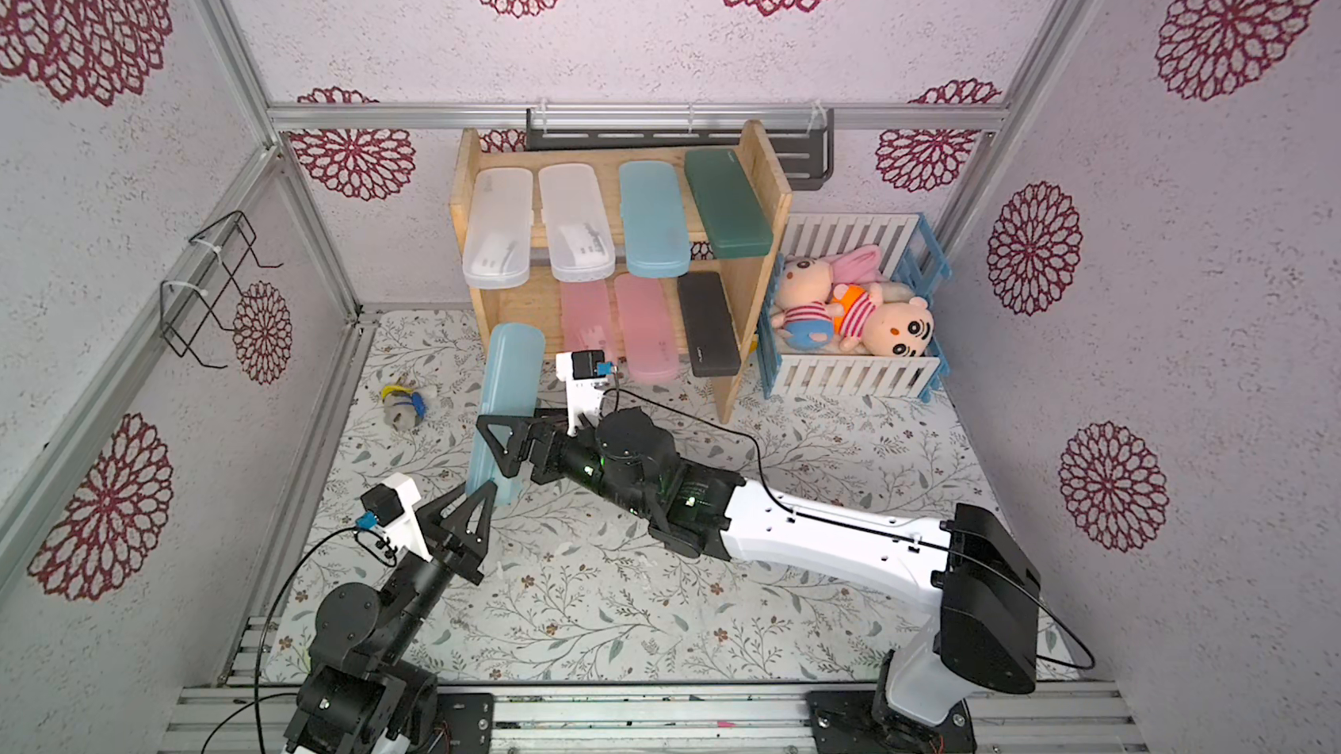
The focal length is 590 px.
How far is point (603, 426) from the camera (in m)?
0.55
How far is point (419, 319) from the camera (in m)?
1.22
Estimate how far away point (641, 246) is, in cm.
67.9
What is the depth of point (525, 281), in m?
0.66
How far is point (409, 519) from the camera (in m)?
0.59
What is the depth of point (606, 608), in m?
0.85
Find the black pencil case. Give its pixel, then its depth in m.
(711, 333), 0.896 m
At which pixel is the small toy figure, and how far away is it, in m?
(403, 409), 1.018 m
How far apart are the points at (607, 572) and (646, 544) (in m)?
0.07
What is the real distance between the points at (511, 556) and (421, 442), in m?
0.27
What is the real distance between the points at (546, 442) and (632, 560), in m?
0.38
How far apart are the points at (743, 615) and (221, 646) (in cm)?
76.0
